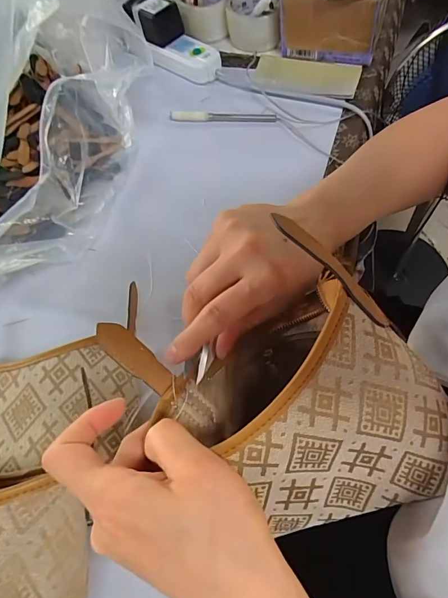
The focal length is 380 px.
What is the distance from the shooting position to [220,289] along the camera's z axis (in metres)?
0.244

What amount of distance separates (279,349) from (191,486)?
15.6cm

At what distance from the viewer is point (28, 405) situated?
1.084 feet

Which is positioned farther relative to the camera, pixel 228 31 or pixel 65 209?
pixel 228 31

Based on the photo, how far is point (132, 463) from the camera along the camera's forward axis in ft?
0.726

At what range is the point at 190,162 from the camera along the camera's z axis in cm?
50.6

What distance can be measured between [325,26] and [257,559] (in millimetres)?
596

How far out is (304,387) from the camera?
20.6 cm

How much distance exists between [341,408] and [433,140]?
276 millimetres

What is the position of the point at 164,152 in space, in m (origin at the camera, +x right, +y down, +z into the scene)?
(-0.074, -0.191, 0.516)

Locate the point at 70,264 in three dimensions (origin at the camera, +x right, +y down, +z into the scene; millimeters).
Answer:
(-173, -39, 471)

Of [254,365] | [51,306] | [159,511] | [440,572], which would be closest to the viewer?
[159,511]

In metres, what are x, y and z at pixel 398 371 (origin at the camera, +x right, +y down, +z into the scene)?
(0.104, 0.043, 0.214)

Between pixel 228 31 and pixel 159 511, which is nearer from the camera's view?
pixel 159 511

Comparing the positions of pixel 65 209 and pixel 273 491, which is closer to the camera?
pixel 273 491

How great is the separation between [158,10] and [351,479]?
63.5 centimetres

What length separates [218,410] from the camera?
0.262 m

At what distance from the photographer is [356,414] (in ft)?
0.691

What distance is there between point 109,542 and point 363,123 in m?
0.533

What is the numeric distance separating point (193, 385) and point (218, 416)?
2.8 cm

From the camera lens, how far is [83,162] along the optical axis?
0.500m

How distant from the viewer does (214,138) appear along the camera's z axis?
0.529m

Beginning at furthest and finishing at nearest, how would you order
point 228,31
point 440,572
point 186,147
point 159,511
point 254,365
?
1. point 228,31
2. point 186,147
3. point 254,365
4. point 440,572
5. point 159,511
